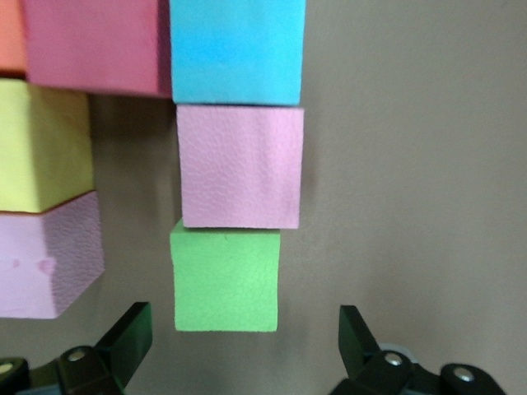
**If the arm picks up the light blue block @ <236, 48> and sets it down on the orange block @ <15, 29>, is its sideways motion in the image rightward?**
No

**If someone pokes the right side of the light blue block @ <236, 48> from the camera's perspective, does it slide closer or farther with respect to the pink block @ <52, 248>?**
Closer

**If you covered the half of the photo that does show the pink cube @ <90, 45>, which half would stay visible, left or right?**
Right

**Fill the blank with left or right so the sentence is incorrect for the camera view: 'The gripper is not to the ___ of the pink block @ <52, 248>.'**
Right

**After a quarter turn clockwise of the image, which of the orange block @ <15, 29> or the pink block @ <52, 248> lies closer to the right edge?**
The orange block

